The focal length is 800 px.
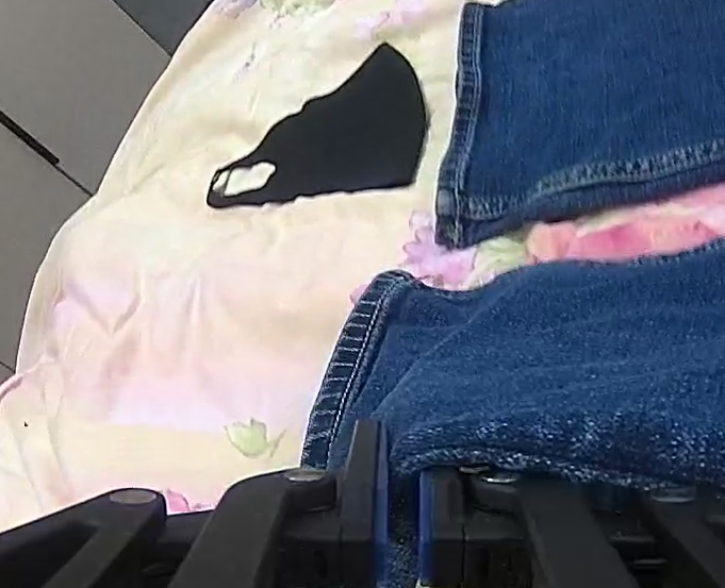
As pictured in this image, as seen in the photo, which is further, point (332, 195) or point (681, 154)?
point (332, 195)

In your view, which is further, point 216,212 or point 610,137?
point 216,212

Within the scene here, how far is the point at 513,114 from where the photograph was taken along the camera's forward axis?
372mm

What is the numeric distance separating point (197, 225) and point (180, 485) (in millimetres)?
192

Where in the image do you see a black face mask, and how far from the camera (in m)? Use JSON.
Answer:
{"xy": [336, 141], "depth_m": 0.465}

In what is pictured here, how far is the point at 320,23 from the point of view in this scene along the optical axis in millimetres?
531

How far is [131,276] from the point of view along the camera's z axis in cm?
48.9

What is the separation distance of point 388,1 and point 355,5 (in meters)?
0.03

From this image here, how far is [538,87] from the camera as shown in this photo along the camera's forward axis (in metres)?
0.37

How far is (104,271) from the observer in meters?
0.51

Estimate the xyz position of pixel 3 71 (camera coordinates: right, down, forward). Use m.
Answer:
(-0.846, -0.506, 1.660)

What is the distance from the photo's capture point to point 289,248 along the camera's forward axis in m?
0.43

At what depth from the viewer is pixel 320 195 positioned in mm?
446

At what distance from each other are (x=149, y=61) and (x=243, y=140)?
1.57m

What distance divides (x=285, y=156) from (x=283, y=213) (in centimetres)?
4.8

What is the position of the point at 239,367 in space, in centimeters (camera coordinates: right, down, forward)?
(-6.2, 3.7, 39.0)

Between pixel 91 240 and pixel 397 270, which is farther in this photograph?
pixel 91 240

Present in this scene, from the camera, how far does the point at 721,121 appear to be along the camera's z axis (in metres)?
0.29
